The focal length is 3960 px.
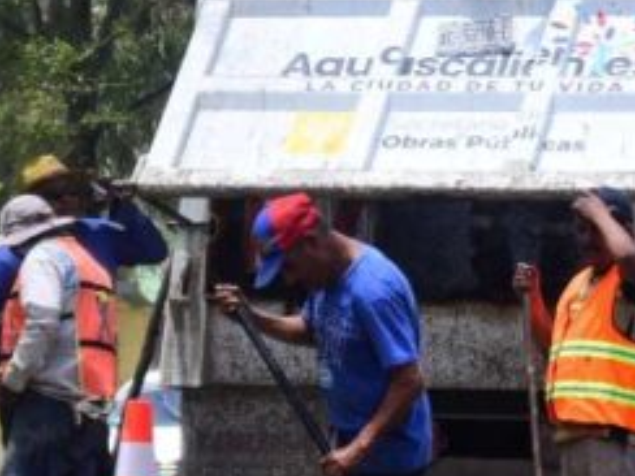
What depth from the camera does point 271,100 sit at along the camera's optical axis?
51.8ft

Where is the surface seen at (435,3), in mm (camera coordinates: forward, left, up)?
(15875, -471, 934)

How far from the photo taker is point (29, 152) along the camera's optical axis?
2030 centimetres

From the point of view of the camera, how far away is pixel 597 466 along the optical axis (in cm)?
1359

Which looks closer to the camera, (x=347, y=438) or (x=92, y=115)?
(x=347, y=438)

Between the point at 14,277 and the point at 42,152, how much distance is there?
5.32 meters

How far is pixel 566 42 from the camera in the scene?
15.5 meters

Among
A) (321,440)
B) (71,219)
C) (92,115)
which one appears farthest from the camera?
(92,115)

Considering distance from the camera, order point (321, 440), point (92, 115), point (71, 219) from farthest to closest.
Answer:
point (92, 115), point (71, 219), point (321, 440)

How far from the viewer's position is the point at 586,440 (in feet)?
44.7

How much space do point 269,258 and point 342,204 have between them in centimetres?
407

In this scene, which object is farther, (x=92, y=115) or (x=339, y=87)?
(x=92, y=115)

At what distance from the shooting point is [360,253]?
11.8 metres

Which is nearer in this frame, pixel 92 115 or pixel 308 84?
pixel 308 84

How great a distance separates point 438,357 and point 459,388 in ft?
0.50

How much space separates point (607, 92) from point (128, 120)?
611cm

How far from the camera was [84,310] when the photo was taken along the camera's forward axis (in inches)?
595

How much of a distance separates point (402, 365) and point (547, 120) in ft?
12.9

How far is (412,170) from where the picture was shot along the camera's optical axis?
1532 centimetres

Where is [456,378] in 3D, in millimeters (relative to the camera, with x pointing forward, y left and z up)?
(15497, -543, -549)

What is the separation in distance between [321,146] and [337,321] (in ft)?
12.8

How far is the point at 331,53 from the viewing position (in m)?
15.8

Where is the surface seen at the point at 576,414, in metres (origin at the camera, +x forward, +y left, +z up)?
(13.60, -0.89, -0.61)
